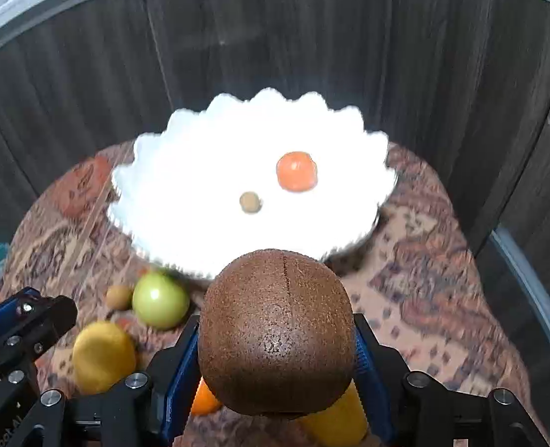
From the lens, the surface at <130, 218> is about 269mm away.
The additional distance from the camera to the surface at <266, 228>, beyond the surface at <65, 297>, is 180mm.
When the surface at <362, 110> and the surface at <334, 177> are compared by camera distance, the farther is the surface at <362, 110>.
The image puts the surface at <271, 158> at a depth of 378mm.
